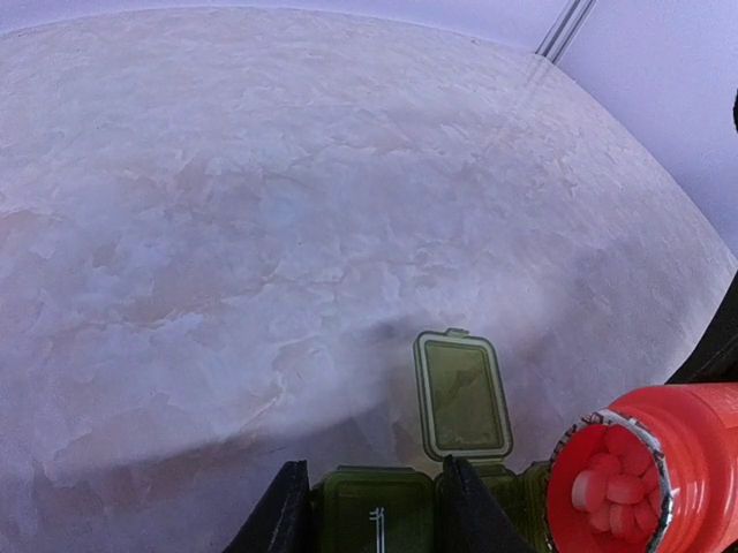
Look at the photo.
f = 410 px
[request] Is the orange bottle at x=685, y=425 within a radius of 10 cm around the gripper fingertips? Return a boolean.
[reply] true
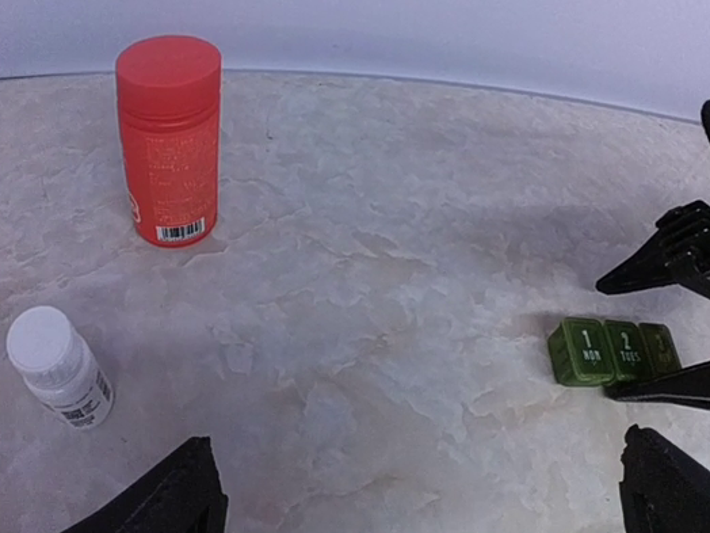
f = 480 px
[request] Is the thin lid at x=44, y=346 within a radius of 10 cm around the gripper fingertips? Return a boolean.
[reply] false
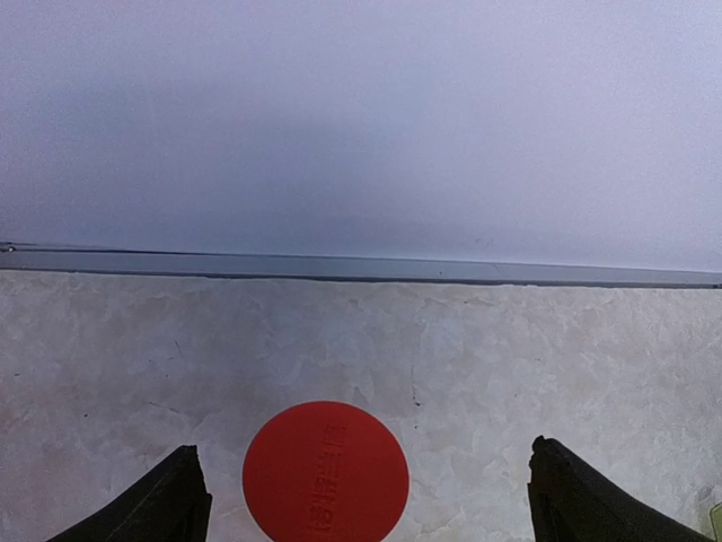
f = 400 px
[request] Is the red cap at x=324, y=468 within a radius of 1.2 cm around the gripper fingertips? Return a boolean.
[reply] false
